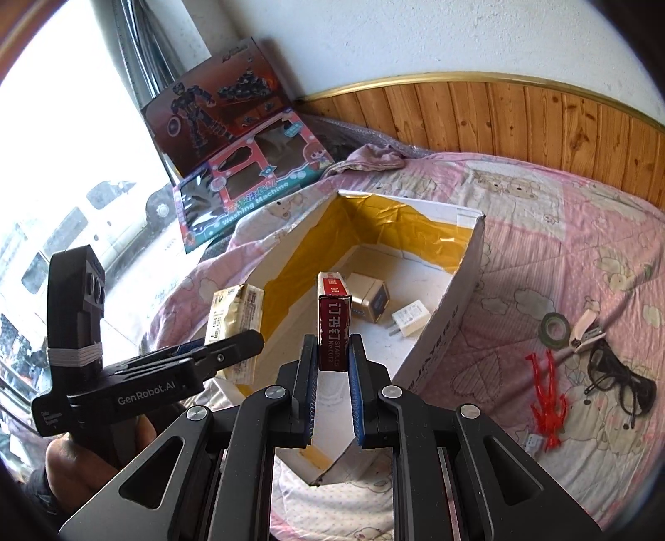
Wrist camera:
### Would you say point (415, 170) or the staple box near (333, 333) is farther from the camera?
Point (415, 170) is the farther one.

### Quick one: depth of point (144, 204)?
3422mm or so.

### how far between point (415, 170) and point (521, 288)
Around 411mm, point to point.

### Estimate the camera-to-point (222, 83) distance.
Close to 603mm.

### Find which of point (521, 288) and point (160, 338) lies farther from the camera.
Point (160, 338) is the more distant one.

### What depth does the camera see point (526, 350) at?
Roughly 233mm.

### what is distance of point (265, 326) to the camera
Roughly 357mm.

